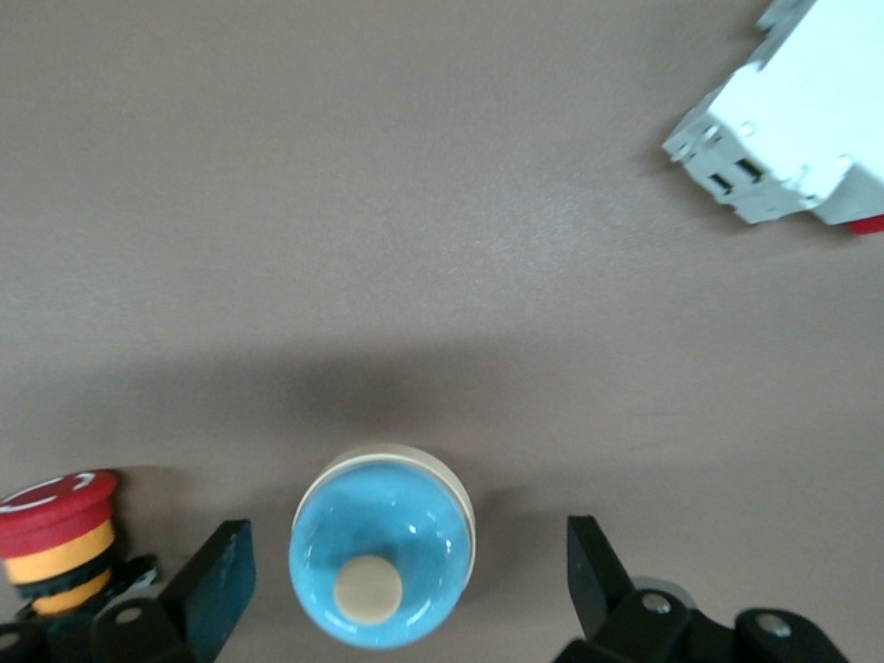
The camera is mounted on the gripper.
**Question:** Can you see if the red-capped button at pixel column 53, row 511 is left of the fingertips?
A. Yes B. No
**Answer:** A

